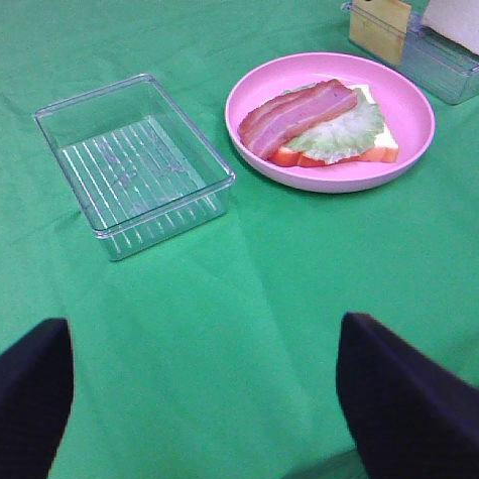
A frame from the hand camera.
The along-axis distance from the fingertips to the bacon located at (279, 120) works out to 405 mm.
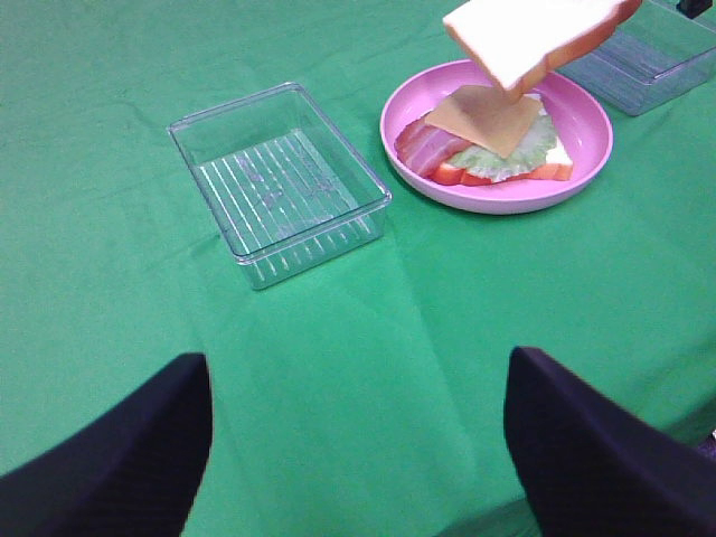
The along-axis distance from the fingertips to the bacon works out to 401 mm.
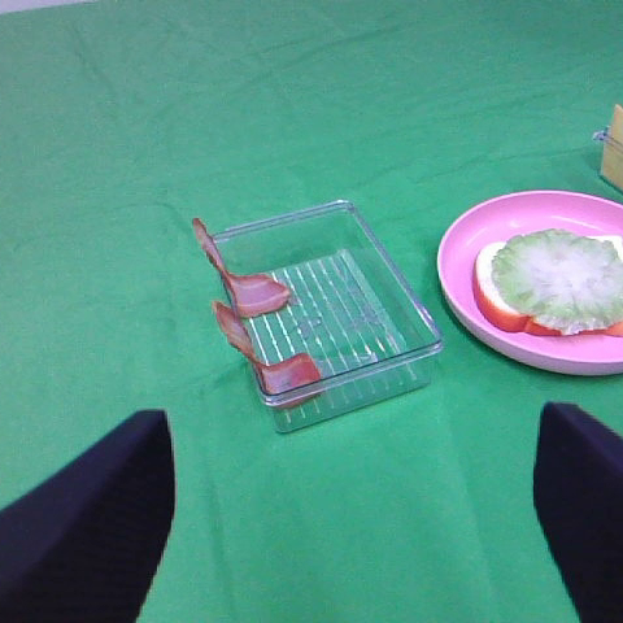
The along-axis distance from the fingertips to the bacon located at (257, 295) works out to 408 mm.
